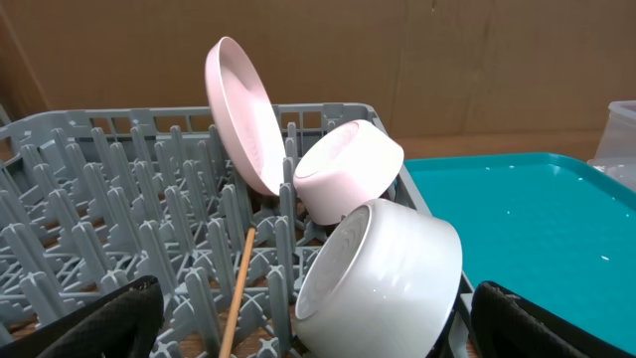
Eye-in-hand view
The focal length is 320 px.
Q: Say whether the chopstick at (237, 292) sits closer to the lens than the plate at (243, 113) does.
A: yes
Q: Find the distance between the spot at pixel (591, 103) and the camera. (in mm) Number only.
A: 623
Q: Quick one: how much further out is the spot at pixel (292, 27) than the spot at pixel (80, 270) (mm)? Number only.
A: 219
